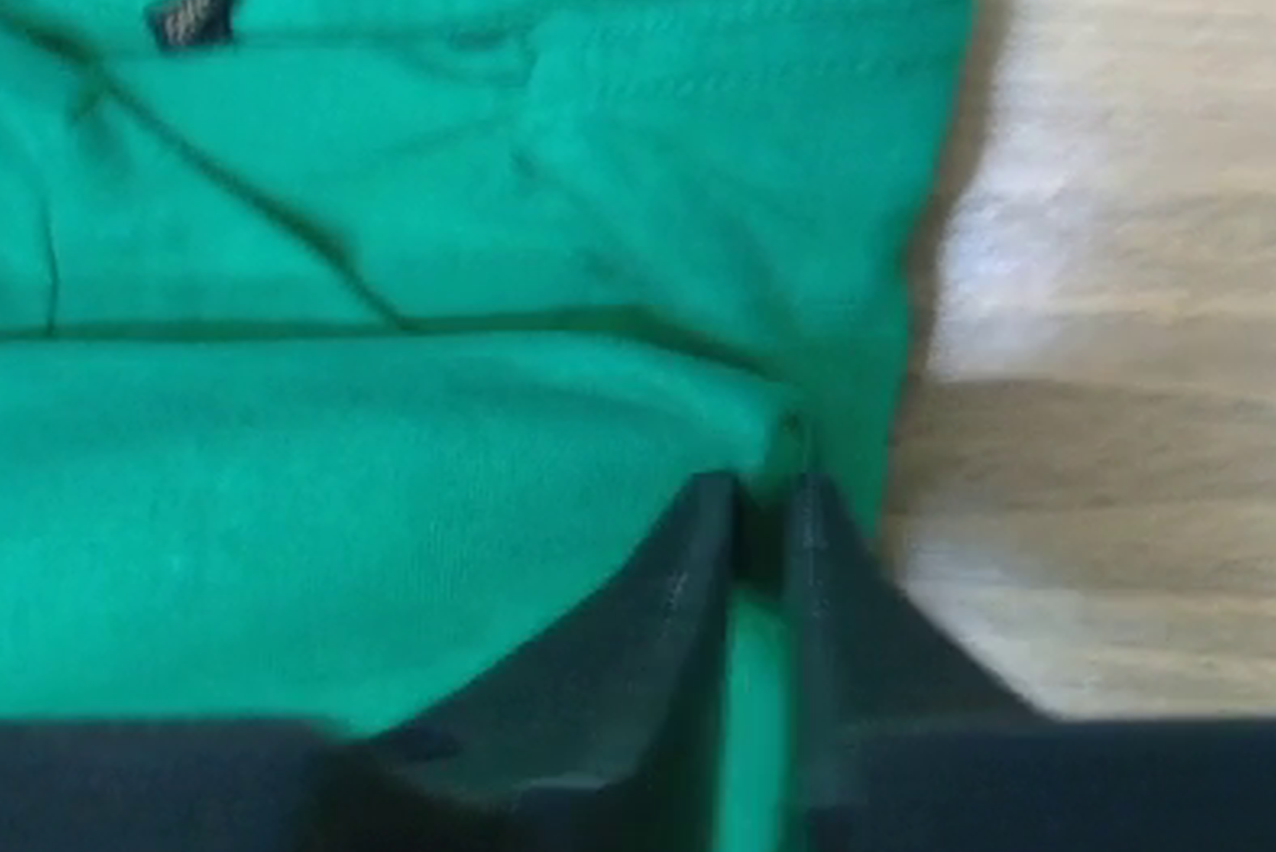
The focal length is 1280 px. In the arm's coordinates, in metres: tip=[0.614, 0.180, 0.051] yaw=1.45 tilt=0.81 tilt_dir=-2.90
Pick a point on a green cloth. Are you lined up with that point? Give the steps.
Green cloth: pixel (260, 370)
Spot straight below the gripper: (767, 500)
Gap right in the picture ~ -0.070 m
Gap up in the picture ~ 0.014 m
Picture right, in the arm's axes = (cos(yaw), sin(yaw)) = (cos(1.45), sin(1.45)) = (0.121, 0.993)
Picture up, in the arm's axes = (-sin(yaw), cos(yaw)) = (-0.993, 0.121)
Move = gap right * picture right + gap up * picture up = -0.070 * (0.121, 0.993) + 0.014 * (-0.993, 0.121) = (-0.022, -0.068) m
Target = tip + move = (0.614, 0.180) + (-0.022, -0.068) = (0.592, 0.112) m
Distance to move = sqrt((-0.022)**2 + (-0.068)**2) = 0.071 m
Lined up (within 0.02 m)? 0.071 >= 0.02, so no
